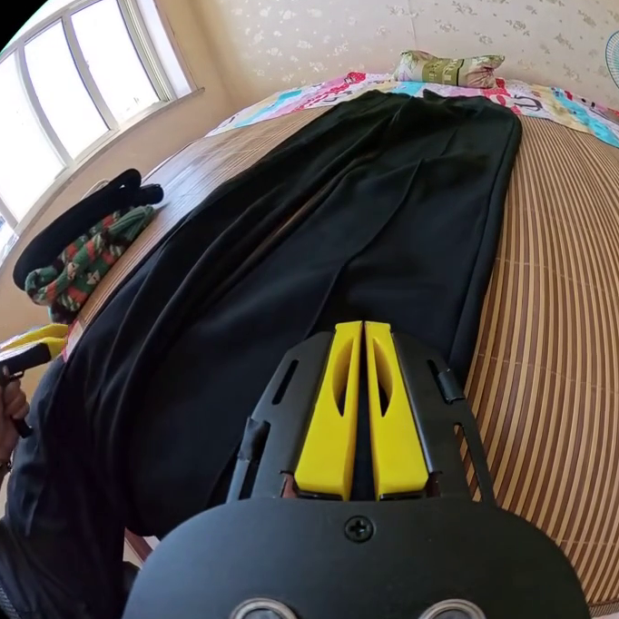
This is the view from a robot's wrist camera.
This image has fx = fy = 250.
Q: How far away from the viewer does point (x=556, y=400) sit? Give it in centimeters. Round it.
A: 9 cm
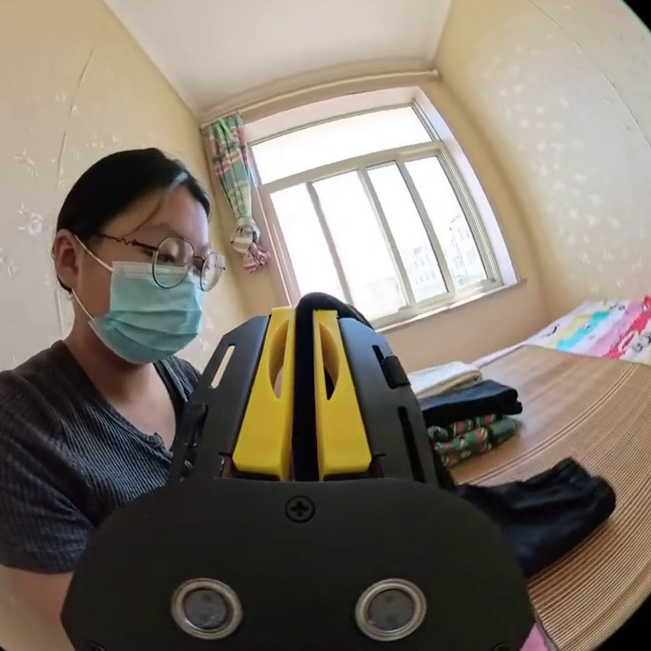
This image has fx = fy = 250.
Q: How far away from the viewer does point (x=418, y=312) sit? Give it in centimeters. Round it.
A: 188 cm
